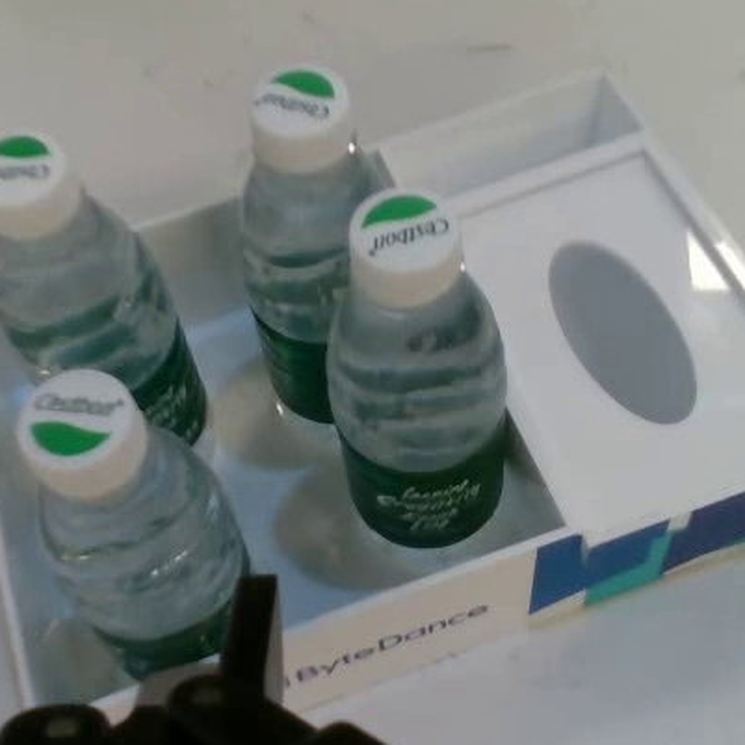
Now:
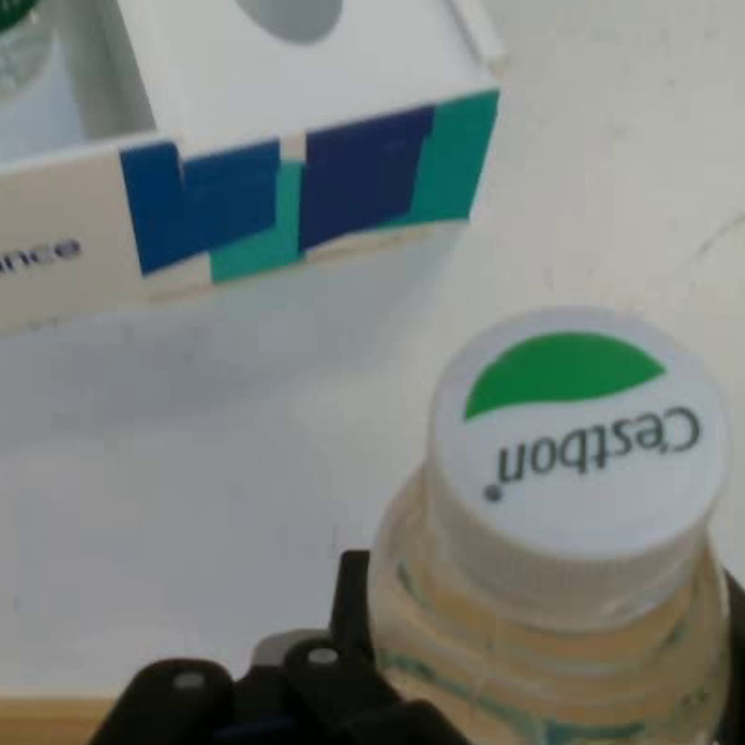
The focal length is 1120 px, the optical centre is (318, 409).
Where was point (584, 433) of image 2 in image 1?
out of view
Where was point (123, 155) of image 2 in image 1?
[539, 548]
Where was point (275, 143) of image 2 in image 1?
[666, 522]
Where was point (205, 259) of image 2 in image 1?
[581, 594]
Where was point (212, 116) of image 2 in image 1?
[607, 503]
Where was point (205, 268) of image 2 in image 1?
[580, 599]
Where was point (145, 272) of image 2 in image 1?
[532, 611]
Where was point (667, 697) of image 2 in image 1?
out of view
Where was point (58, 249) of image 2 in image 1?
[470, 613]
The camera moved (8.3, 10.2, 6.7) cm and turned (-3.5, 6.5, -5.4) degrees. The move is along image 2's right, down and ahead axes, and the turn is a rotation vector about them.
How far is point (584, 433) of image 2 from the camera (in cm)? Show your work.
Same point in image 1: out of view, so can't triangulate
Estimated depth ≈ 13.1 cm
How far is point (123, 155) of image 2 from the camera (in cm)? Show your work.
Same point in image 1: (539, 548)
Lens distortion: small
Without the rotation = (539, 548) rotated by (3.5, -6.5, 5.4) degrees = (398, 491)
Parallax in y = 491 − 155 = 336 px
Pixels from centre = 491 − 409 = 82 px
Depth = (focal length × move down − pixels from centre × move ahead) ÷ parallax = (1120 × 10.2 − 82 × 6.7) ÷ 336 = (11424 − 549.4) ÷ 336 = 10874.6 ÷ 336 = 32.4 cm
